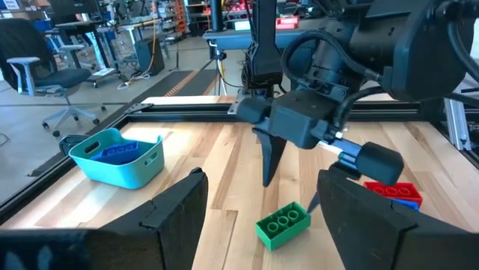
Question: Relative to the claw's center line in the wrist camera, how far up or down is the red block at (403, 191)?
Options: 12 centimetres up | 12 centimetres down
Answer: 12 centimetres down

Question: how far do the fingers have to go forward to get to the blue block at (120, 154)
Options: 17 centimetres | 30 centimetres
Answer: 30 centimetres

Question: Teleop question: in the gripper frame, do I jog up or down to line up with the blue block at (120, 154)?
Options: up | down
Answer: down

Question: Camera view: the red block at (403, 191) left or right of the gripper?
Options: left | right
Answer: right

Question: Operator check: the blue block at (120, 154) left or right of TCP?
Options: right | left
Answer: left

